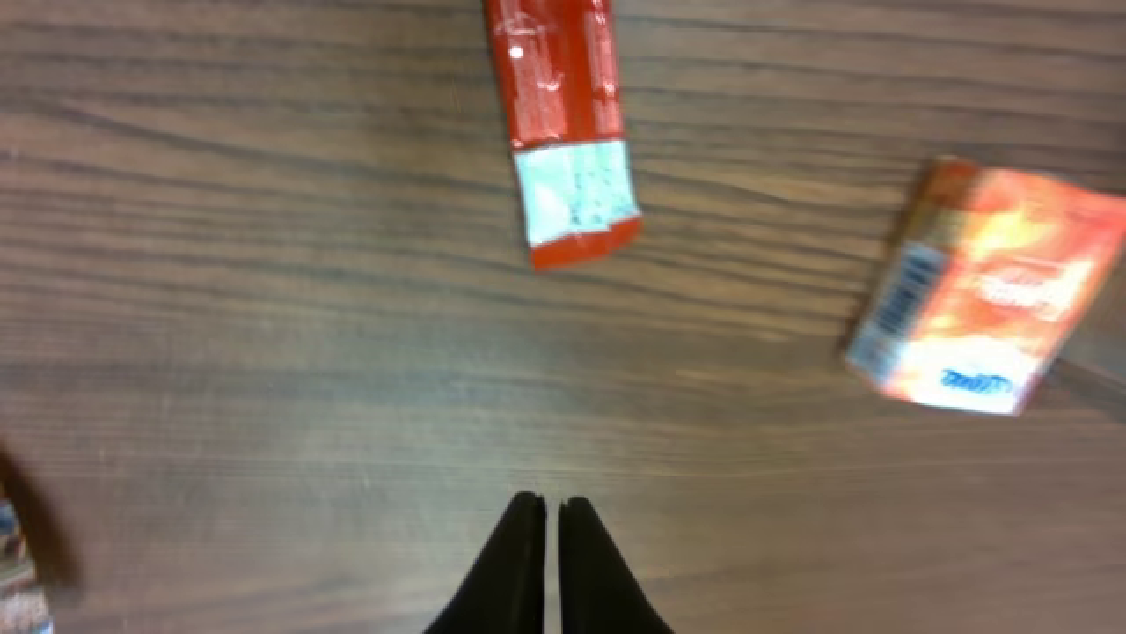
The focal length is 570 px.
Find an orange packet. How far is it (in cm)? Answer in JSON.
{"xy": [986, 289], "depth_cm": 16.7}
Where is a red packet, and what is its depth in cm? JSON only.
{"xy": [562, 122], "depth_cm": 14.8}
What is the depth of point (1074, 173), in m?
0.184
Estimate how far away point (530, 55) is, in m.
0.142
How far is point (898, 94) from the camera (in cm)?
16.4
